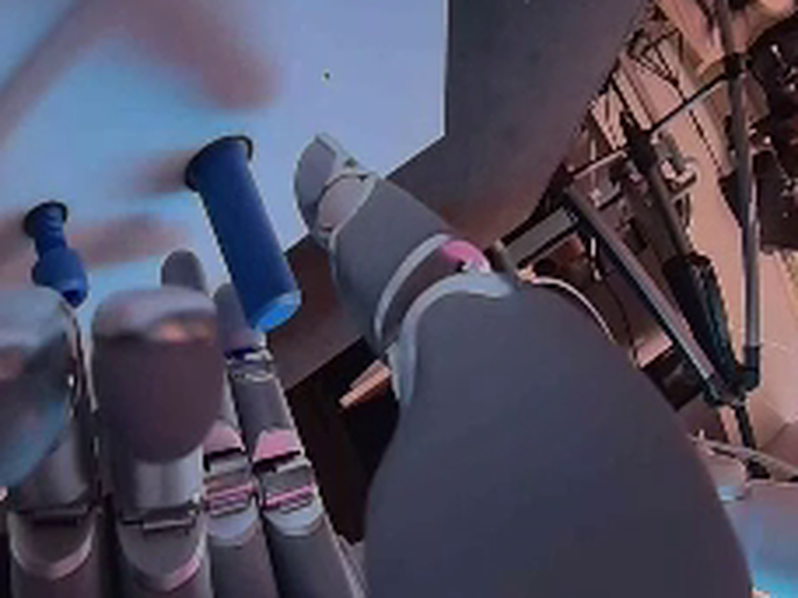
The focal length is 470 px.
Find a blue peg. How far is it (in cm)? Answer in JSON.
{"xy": [246, 229], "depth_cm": 12.0}
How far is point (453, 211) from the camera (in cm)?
37.5
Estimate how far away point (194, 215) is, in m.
0.15
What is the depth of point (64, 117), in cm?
8.2
